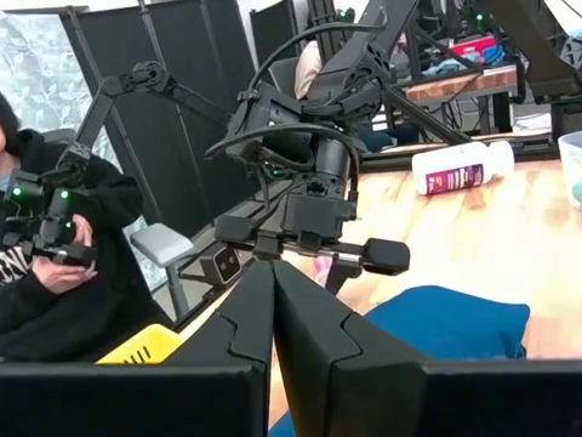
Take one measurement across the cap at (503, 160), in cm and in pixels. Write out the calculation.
Real size ≈ 5.3 cm
Endpoints: (499, 141), (507, 175)
Size in the image = √((507 - 499)² + (175 - 141)²) = 35 px
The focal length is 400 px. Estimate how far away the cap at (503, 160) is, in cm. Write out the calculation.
Depth = focal length × real size / size in the image = 400 × 5.3 / 35 = 60.6 cm
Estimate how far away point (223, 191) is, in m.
3.443
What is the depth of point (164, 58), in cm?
293.4
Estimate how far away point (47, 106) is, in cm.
220.4
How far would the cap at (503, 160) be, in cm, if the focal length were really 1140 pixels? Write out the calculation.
Depth = focal length × real size / size in the image = 1140 × 5.3 / 35 = 172.6 cm
